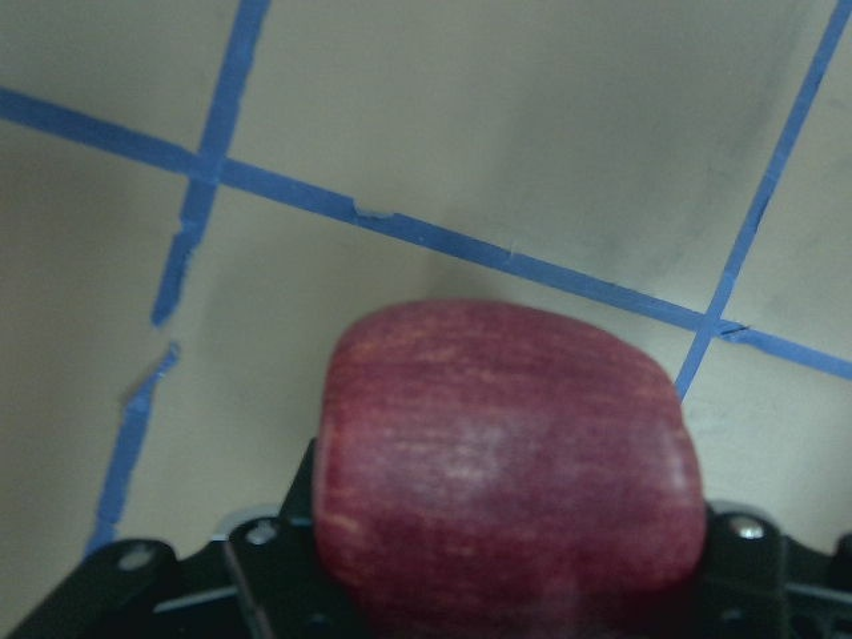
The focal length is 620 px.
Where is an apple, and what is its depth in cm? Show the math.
Position in the image: (507, 478)
Edge pixels: (316, 469), (698, 469)
Size in the image = 698 - 316 = 382 px
True size ~ 7.4 cm
Distance from the camera = focal length * true size / size in the image = 620 * 7.4 / 382 = 12.0 cm
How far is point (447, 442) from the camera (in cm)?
11.7
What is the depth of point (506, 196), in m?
0.259
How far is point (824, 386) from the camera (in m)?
0.345
